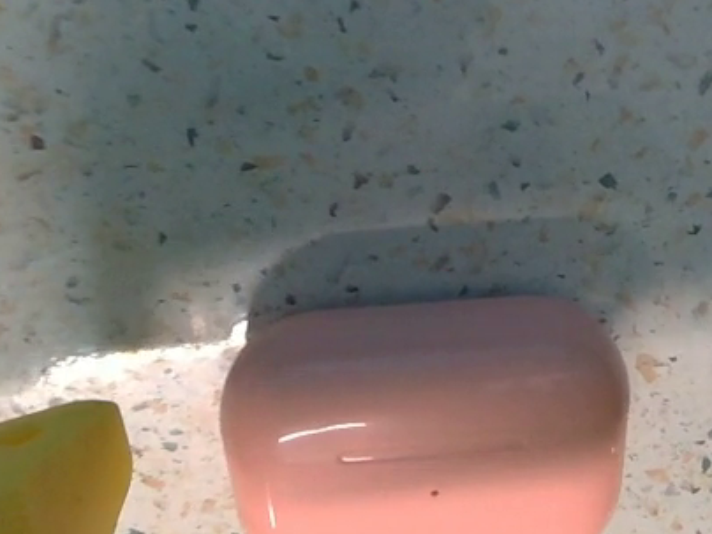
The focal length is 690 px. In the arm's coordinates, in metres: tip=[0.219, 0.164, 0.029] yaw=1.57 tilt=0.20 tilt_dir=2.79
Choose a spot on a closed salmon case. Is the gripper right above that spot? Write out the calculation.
Closed salmon case: at (425, 434)
Going straight down, the gripper lands at: (431, 419)
Gap right in the picture ≈ -0.001 m
Gap up in the picture ≈ -0.003 m
Picture right, in the arm's axes = (cos(yaw), sin(yaw)) = (cos(1.57), sin(1.57)) = (0.001, 1.000)
Picture up, in the arm's axes = (-sin(yaw), cos(yaw)) = (-1.000, 0.001)
Move = gap right × picture right + gap up × picture up = -0.001 × (0.001, 1.000) + (-0.003) × (-1.000, 0.001) = (0.003, -0.001) m
Goal = tip + move = (0.219, 0.164) + (0.003, -0.001) = (0.222, 0.163) m
Distance to move = √(0.003² + (-0.001)²) = 0.003 m
Lined up (within 0.02 m)? 0.003 < 0.02, so yes
